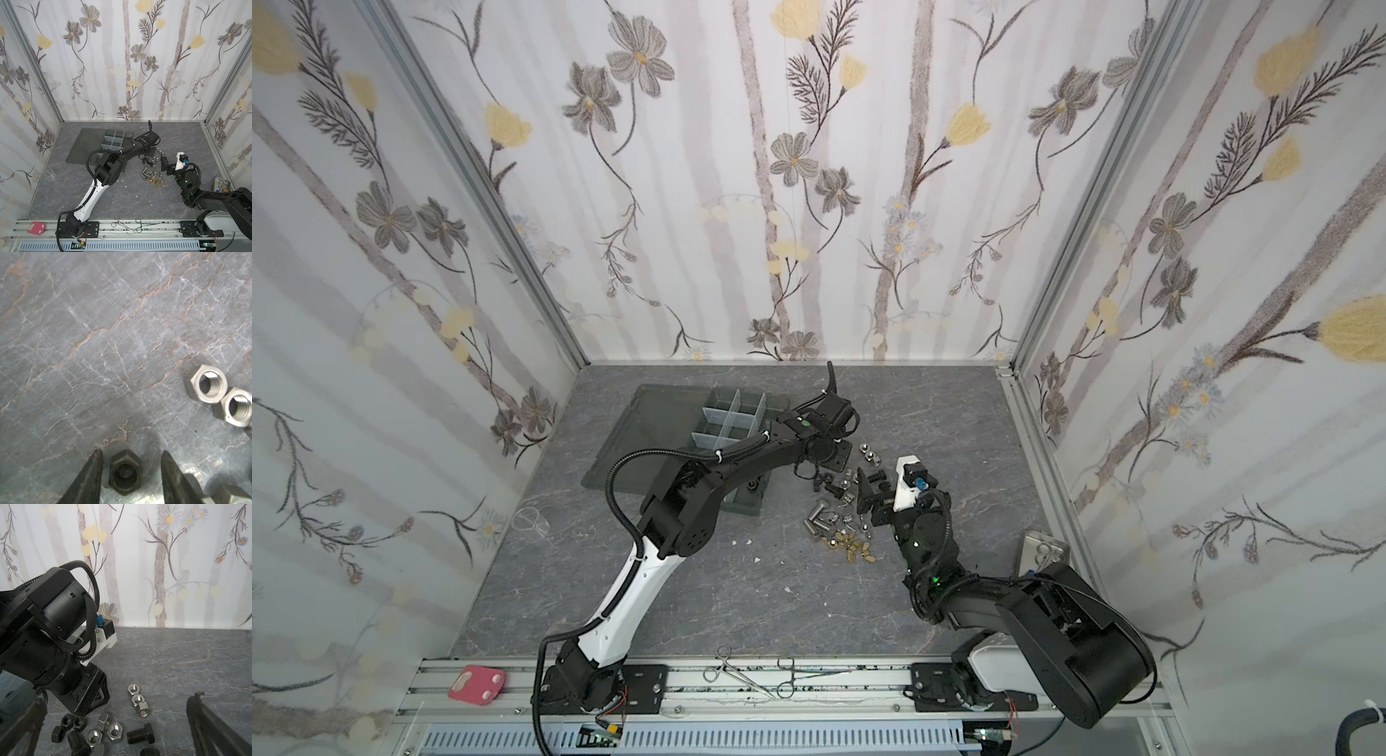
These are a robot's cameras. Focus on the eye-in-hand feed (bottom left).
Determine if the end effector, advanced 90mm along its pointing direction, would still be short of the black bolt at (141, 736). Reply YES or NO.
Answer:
NO
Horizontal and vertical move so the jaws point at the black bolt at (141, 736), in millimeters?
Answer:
42 right / 148 down
